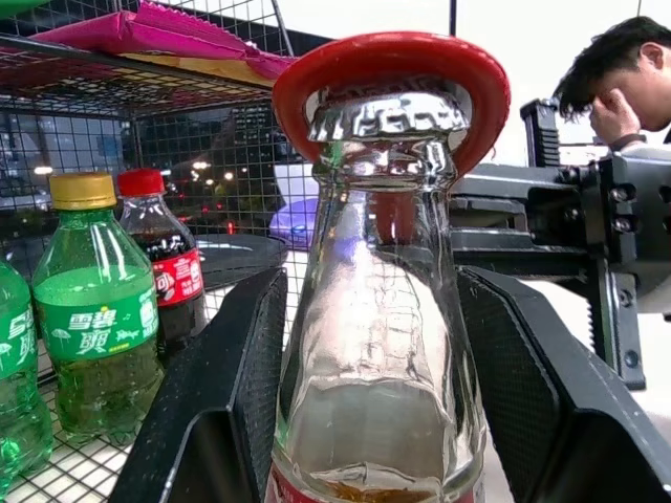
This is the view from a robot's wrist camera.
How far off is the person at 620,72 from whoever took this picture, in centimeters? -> About 87.2 centimetres.
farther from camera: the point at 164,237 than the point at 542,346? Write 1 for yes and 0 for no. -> 1
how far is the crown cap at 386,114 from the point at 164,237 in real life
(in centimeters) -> About 24.5 centimetres.
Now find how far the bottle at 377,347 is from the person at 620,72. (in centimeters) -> About 106.0 centimetres.
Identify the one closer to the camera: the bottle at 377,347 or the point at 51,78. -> The bottle at 377,347.
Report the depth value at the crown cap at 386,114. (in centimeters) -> About 7.8 centimetres.
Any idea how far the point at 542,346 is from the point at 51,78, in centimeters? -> About 26.3 centimetres.
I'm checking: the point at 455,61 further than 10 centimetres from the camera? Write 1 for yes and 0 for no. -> 0
